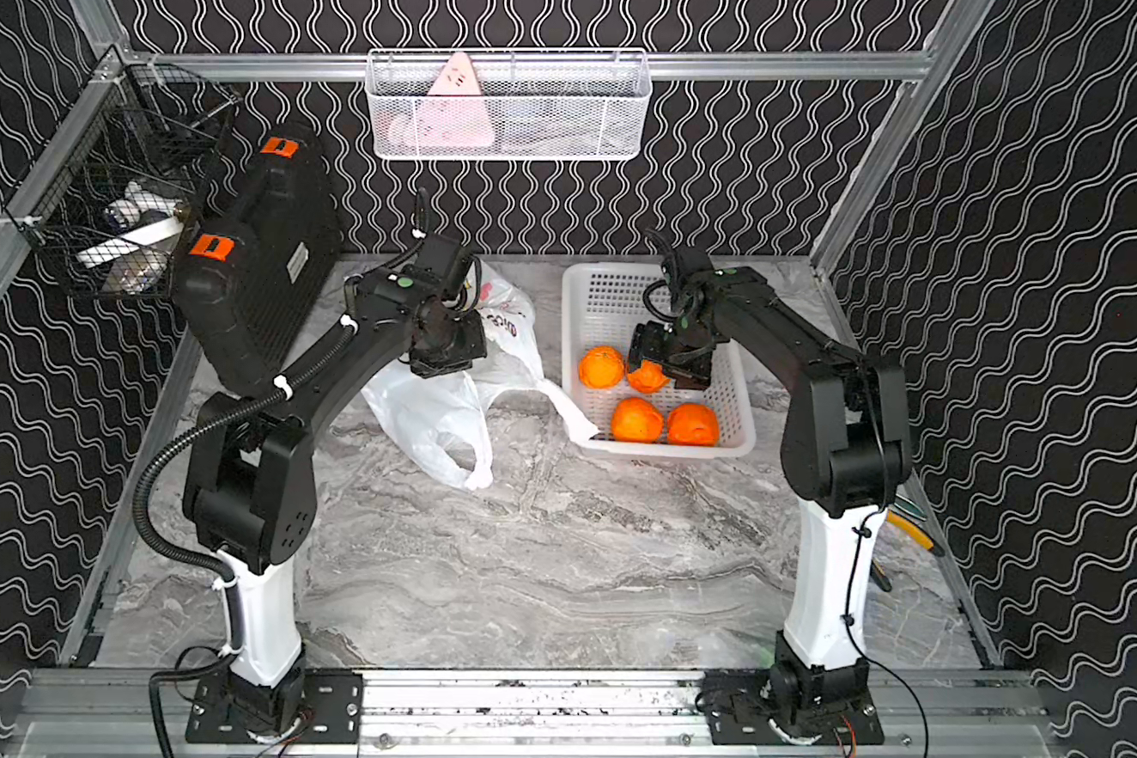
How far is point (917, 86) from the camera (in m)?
0.960
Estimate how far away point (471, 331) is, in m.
0.817
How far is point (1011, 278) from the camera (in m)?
0.806
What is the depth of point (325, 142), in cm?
107.0
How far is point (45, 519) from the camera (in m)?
0.803
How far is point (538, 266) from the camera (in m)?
1.219
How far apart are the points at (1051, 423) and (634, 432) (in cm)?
48.2
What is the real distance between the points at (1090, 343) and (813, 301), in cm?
48.8
